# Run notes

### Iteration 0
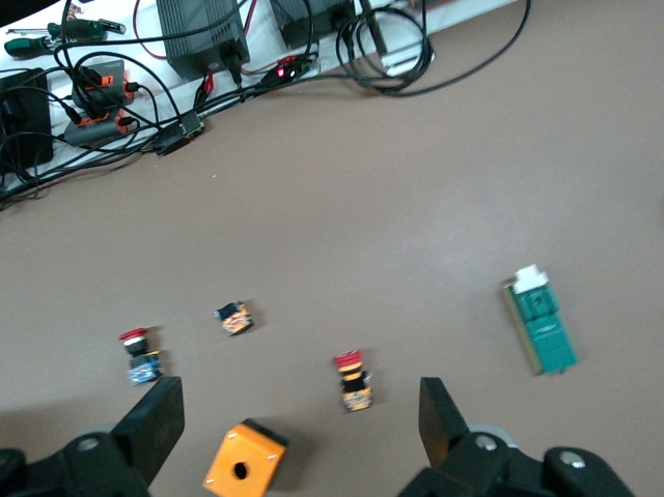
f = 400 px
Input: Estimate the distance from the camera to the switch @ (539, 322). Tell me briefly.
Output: I'd say 0.508 m.

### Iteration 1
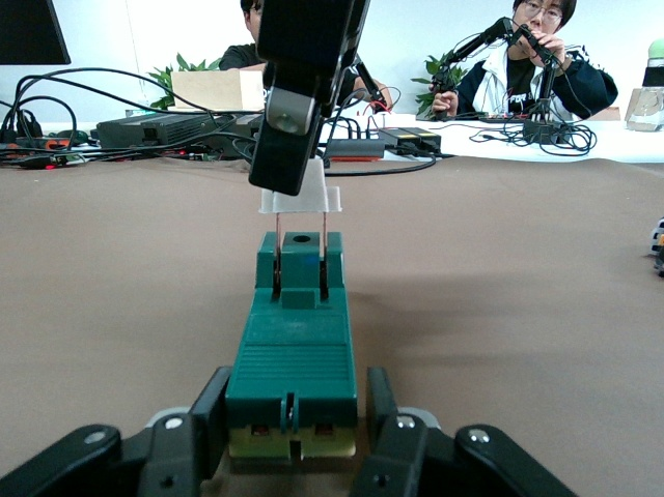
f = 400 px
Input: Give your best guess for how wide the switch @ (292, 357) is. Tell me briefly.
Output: Close to 0.042 m.
